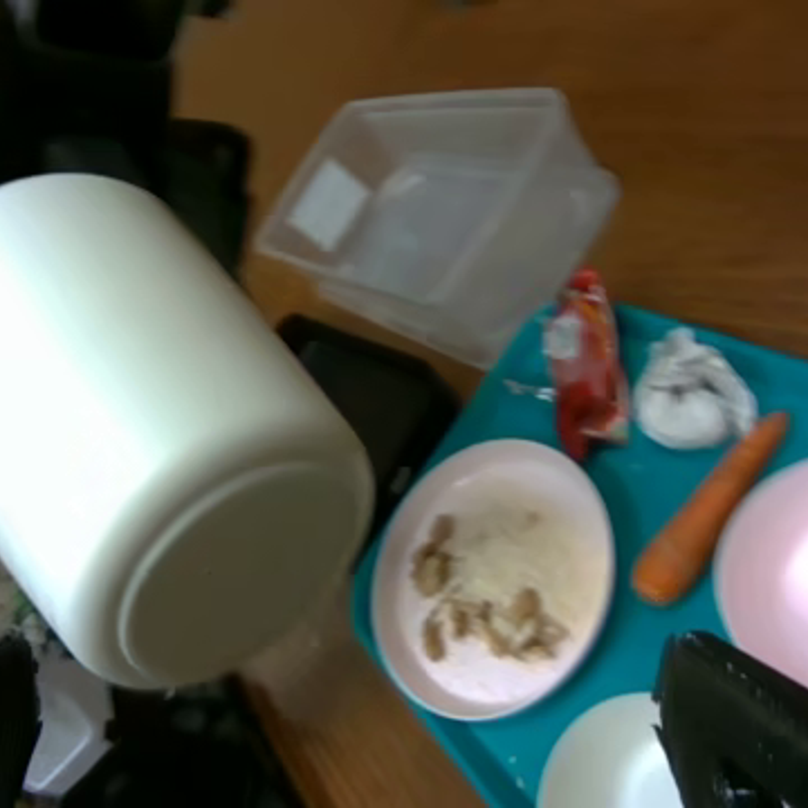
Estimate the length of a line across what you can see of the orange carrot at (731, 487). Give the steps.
True span ≈ 12.7 cm
Edges: (643, 598), (788, 418)
Span in the image = √((788 - 643)² + (598 - 418)²) = 231 px
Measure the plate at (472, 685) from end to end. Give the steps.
True span ≈ 18.2 cm
Edges: (451, 718), (536, 446)
Span in the image = √((536 - 451)² + (718 - 446)²) = 285 px
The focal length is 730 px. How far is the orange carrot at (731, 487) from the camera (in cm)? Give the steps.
Distance from the camera = focal length · true span / span in the image = 730 · 12.7 / 231 = 40.1 cm
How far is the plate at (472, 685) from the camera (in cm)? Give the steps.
Distance from the camera = focal length · true span / span in the image = 730 · 18.2 / 285 = 46.6 cm
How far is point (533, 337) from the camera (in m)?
0.559
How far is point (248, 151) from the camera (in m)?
0.250
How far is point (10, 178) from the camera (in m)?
0.195
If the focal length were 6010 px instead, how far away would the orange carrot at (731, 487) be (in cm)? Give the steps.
Distance from the camera = focal length · true span / span in the image = 6010 · 12.7 / 231 = 330.4 cm
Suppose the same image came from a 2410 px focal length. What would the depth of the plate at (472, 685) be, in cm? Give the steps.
Distance from the camera = focal length · true span / span in the image = 2410 · 18.2 / 285 = 153.9 cm
